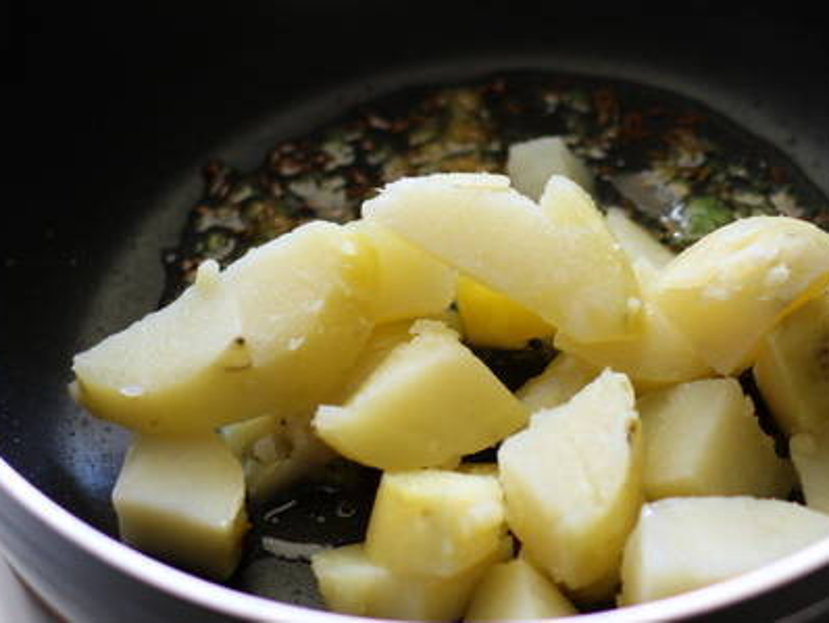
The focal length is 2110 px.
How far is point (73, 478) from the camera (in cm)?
38.0
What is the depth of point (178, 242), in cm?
41.8
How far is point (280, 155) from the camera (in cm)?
43.3
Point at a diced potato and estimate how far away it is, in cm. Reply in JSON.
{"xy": [238, 340], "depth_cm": 34.3}
